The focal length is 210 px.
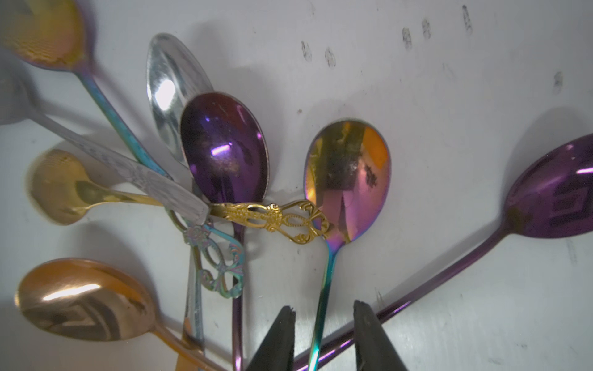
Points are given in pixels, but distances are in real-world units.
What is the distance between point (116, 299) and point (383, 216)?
13.8 centimetres

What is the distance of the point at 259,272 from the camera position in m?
0.111

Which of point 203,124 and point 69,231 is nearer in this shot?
point 203,124

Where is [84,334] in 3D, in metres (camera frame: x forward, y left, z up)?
(0.099, 0.107, -0.063)

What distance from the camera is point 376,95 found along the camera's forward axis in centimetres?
10.9

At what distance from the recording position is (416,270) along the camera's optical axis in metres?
0.108

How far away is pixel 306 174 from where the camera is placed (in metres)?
0.100

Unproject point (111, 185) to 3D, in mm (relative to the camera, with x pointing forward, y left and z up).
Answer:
(110, 105, 4)

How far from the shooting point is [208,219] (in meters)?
0.101

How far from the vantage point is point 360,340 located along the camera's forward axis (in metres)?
0.080

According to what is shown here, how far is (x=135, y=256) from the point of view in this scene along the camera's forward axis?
11.2 centimetres

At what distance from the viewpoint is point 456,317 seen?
0.107 m

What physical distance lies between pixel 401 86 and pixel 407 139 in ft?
0.087

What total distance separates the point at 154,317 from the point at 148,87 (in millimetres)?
107

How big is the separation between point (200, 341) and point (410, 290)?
115 millimetres

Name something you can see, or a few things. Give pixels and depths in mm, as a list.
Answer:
- pierced ornate handle (273, 215): 103 mm
- dark purple spoon (552, 199): 95 mm
- silver spoon (167, 90): 95 mm
- rainbow-tinted metal spoon (348, 180): 96 mm
- copper-coloured spoon (83, 298): 97 mm
